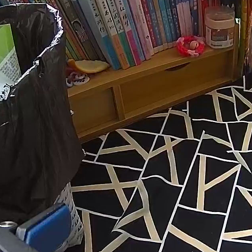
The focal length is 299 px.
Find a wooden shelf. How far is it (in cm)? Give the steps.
Location: (155, 88)
Edge pixels: (145, 61), (164, 109)
Apparent size = sqrt((164 - 145)^2 + (109 - 61)^2) = 52 px
True size: about 9.0 cm
Depth = focal length * true size / apparent size = 299 * 9.0 / 52 = 51.8 cm
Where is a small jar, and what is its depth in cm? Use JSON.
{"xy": [220, 27], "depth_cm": 48.7}
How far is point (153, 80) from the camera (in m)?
0.50
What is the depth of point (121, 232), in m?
0.36
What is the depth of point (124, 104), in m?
0.50
